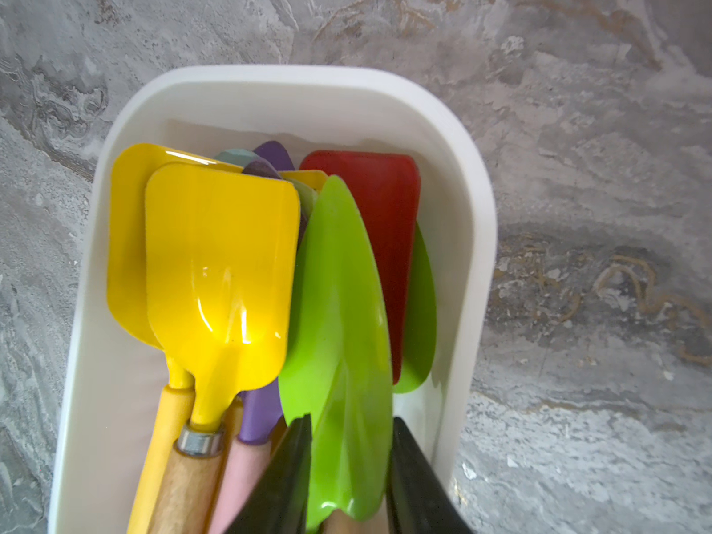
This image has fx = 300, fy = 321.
For this image, determine the depth of the point at (163,55). Report lengths in m. No need to be exact. Digits only.
Answer:
0.20
How much more depth does the point at (18,516) have than the point at (187,325), in m? No need to be exact. Digits only.
Answer:
0.15
Estimate the true distance between the point at (163,55) and the point at (151,119). Report lengths in m. No need to be exact. Digits only.
Answer:
0.12
Give me the range from the camera to the point at (66,486). Report lengths in m. No need to be exact. Digits only.
Answer:
0.13
is the point at (403,446) more distant from the lens than the point at (151,119)
Answer:
nope
Does the point at (614,269) lie beyond 0.2 m of the camera?
Answer:
nope
How far is the point at (18,516) from the point at (187,325), in m? No need to be exact. Digits only.
Answer:
0.34
Now find how far the point at (403,446) is from the point at (66,486). Report lengths in m. No need to be exact. Digits only.
Answer:
0.16
